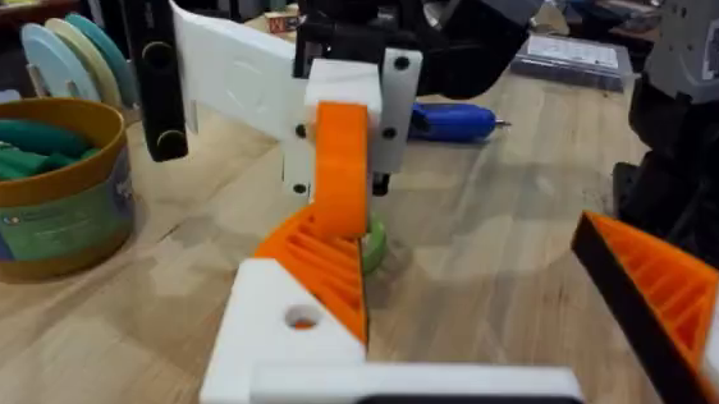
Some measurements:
### Out of the point at (227, 197) and the holder at (63, 220), which one is the farther away? Use a full sentence.
Between the point at (227, 197) and the holder at (63, 220), the one lying at greater depth is the point at (227, 197).

### Can you tell me which is farther away, the point at (50, 64) or the point at (433, 249)? Use a full sentence.
From the camera's viewpoint, the farther of the point at (50, 64) and the point at (433, 249) is the point at (50, 64).

### In the actual world, the holder at (63, 220) is how far from the point at (119, 353)? Use a full sentence.
Measured in 3D, the distance from the holder at (63, 220) to the point at (119, 353) is 10.6 centimetres.

### how far behind the point at (119, 353), depth-wise, is the point at (92, 110)? Use a full sentence.
The point at (92, 110) sits deeper in the scene than the point at (119, 353), by 9.4 centimetres.

### What's the depth of the point at (239, 104) in this frame? Use a full sentence.
The distance from the camera to the point at (239, 104) is 28.7 centimetres.

### Quick sanity check: the point at (77, 398) more than 40 centimetres out from the camera?
no

